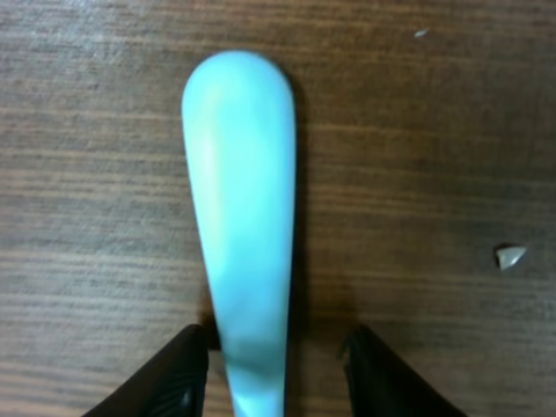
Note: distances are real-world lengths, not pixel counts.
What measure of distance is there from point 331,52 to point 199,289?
2.46 inches

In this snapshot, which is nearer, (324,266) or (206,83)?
(206,83)

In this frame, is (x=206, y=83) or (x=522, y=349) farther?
(x=522, y=349)

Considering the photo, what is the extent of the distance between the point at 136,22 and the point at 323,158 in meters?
0.05

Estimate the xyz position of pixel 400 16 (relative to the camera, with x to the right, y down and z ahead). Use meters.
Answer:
(0.023, -0.037, 0.071)

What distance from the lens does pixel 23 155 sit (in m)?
0.08

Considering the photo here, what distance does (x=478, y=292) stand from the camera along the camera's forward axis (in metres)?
0.09

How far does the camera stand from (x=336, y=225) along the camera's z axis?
8.6 centimetres

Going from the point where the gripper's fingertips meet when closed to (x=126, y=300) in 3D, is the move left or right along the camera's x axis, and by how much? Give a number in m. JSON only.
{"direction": "left", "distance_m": 0.038}

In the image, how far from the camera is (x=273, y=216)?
7.5 cm

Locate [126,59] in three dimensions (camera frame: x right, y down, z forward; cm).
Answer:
(-3.0, -3.0, 7.6)

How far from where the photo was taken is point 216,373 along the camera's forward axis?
103 mm

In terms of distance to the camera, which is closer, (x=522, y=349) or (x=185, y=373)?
(x=185, y=373)

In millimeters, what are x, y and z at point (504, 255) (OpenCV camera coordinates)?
(53, 11, 87)

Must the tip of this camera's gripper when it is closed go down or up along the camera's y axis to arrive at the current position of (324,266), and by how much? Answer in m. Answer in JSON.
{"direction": "up", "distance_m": 0.020}

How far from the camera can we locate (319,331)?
0.10m

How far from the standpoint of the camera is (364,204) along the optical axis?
0.277 ft

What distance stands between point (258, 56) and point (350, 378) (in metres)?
0.08

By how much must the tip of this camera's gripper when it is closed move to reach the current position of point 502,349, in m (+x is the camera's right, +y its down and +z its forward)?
(0.059, 0.003, 0.002)

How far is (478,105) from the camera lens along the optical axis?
3.01 inches

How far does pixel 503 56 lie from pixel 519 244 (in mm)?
43

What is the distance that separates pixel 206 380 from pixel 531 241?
0.296 feet

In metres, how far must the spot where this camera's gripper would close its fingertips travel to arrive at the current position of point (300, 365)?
0.01

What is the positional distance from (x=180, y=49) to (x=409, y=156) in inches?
2.06

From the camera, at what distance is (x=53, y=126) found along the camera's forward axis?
0.08 metres
